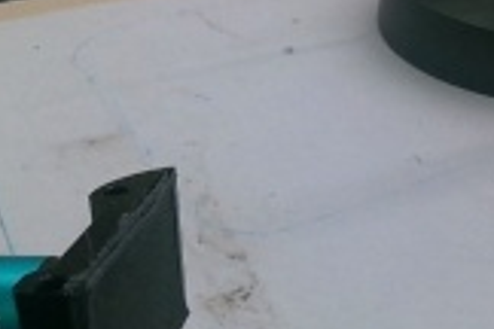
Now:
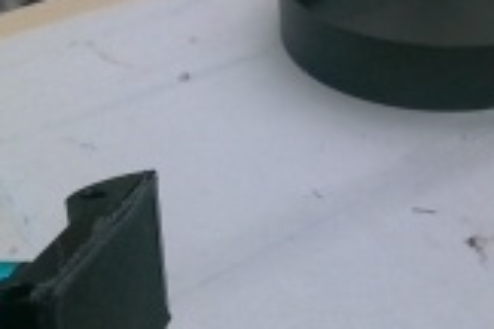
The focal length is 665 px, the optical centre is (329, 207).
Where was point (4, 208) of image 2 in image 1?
[128, 140]
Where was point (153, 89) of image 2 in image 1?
[261, 58]
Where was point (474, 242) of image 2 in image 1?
out of view
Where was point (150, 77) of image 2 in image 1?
[257, 48]
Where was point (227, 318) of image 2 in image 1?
[339, 250]
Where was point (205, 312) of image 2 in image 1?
[319, 243]
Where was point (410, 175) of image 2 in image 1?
out of view
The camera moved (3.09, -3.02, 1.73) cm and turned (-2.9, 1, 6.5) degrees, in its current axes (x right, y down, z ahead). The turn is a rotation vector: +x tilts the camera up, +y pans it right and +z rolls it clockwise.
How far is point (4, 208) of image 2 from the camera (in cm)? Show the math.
Match in image 1: (128, 140)
Lens distortion: small
Without the rotation = (128, 140) rotated by (2.9, -1, -6.5) degrees = (106, 130)
Disparity in x = 106 − 4 = 102 px
Pixels from centre = 106 − 329 = -223 px
Depth = (focal length × move right − pixels from centre × move ahead) ÷ disparity = (665 × 3.09 − (-223) × 1.73) ÷ 102 = (2054.85 − (-385.79)) ÷ 102 = 2440.64 ÷ 102 = 23.9 cm
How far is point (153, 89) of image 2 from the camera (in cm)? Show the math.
Match in image 1: (261, 58)
Lens distortion: small
Without the rotation = (261, 58) rotated by (2.9, -1, -6.5) degrees = (230, 31)
Disparity in x = 230 − 153 = 77 px
Pixels from centre = 230 − 329 = -99 px
Depth = (focal length × move right − pixels from centre × move ahead) ÷ disparity = (665 × 3.09 − (-99) × 1.73) ÷ 77 = (2054.85 − (-171.27)) ÷ 77 = 2226.12 ÷ 77 = 28.9 cm
